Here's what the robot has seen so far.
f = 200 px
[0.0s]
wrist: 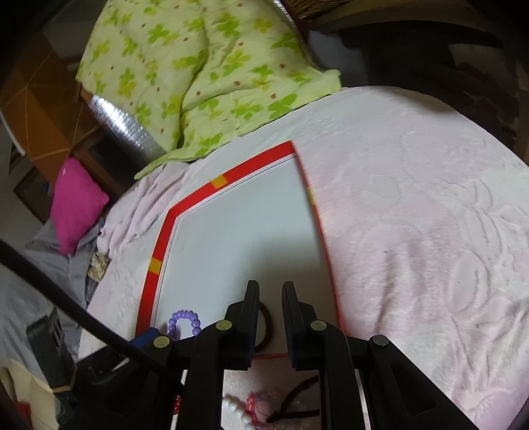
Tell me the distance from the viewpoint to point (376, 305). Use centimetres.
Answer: ~14.0 centimetres.
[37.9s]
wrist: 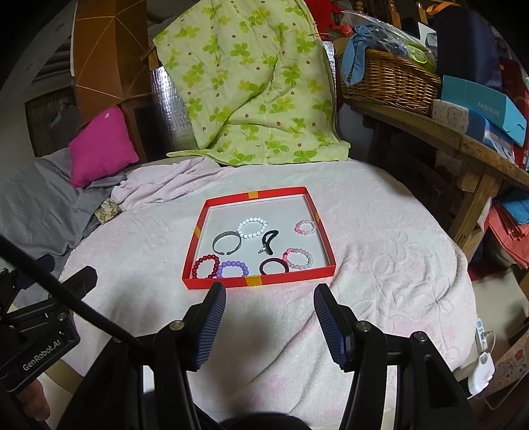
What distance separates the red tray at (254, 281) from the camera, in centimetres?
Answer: ~33.4 centimetres.
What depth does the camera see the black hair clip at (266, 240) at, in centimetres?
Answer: ~41.6 centimetres.
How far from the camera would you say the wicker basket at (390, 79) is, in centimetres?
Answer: ~45.5 centimetres.
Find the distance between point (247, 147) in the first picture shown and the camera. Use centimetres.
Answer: ~44.0 centimetres.
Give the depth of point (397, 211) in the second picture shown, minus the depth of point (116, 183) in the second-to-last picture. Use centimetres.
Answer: -31.8 centimetres.
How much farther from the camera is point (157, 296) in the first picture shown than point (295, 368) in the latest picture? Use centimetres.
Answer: 3.7 centimetres.
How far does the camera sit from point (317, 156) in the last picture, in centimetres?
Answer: ~73.8 centimetres.
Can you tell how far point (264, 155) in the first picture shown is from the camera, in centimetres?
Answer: ~29.7 centimetres.
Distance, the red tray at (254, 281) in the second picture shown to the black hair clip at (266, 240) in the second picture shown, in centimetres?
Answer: ~10.9 centimetres.
